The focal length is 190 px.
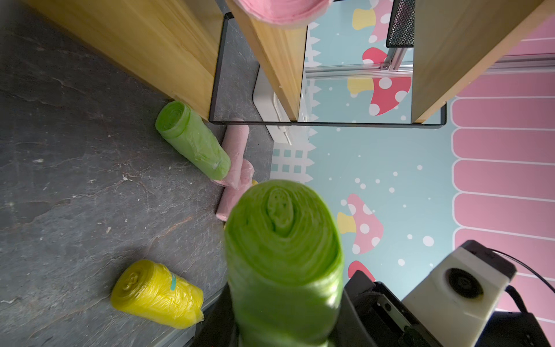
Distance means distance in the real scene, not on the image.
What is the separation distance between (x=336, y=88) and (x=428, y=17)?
0.590 metres

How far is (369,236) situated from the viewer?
669 millimetres

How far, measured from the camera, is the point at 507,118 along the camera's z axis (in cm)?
63.3

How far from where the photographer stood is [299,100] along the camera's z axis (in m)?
0.304

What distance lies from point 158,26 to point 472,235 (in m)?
0.906

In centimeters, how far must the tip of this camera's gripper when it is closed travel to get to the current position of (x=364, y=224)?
66.9

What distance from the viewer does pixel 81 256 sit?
0.191 meters

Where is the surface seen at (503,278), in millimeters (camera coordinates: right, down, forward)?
(155, 72, 134)

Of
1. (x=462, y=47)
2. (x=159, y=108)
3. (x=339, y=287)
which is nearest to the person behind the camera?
(x=339, y=287)

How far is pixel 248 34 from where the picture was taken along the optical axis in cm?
14.2

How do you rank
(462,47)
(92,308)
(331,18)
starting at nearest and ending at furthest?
(462,47)
(92,308)
(331,18)

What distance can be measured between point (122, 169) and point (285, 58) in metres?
0.219

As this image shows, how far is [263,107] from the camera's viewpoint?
0.550 metres

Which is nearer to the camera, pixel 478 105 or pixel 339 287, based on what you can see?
pixel 339 287

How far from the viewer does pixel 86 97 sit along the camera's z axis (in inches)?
7.33

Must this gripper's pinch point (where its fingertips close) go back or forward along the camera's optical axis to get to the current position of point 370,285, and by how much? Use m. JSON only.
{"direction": "forward", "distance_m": 0.099}

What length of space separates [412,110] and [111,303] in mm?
429

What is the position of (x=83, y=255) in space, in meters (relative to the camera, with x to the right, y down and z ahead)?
(-0.195, 0.081, 0.192)

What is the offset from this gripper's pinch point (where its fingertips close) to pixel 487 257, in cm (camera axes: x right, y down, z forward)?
(15.7, 1.3, 5.0)

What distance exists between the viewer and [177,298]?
0.258 meters

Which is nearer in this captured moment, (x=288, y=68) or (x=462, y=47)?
(x=462, y=47)

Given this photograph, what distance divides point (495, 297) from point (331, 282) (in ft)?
0.505

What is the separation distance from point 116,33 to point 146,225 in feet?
0.686

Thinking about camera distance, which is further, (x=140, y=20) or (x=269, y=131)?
(x=269, y=131)

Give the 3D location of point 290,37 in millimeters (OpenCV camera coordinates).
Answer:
(13, -143, 227)

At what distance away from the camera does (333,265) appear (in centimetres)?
6.9

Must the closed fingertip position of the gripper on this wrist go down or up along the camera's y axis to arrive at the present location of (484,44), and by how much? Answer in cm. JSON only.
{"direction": "up", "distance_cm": 13.2}
